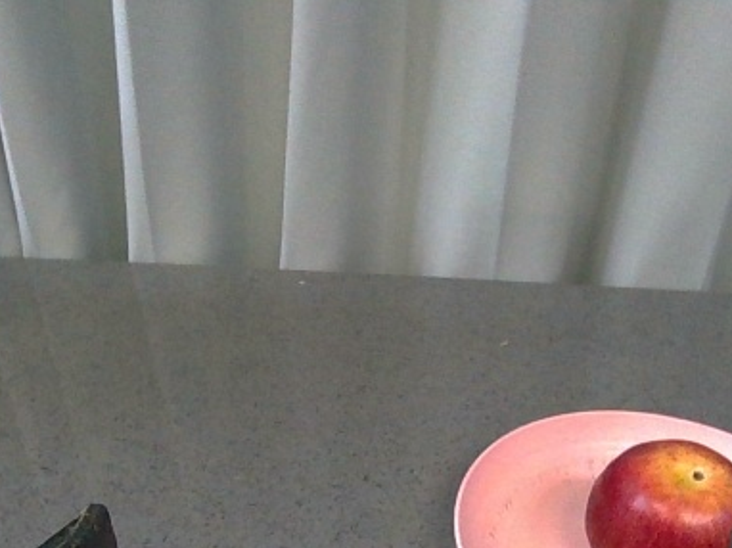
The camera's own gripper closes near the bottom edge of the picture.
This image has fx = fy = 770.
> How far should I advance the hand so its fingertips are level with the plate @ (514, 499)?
277 millimetres.
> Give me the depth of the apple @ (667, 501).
356 millimetres.
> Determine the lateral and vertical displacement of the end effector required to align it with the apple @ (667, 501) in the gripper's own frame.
Right: 142 millimetres, then down: 158 millimetres.
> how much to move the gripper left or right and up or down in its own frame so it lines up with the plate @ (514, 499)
Right: 91 millimetres, then down: 218 millimetres.
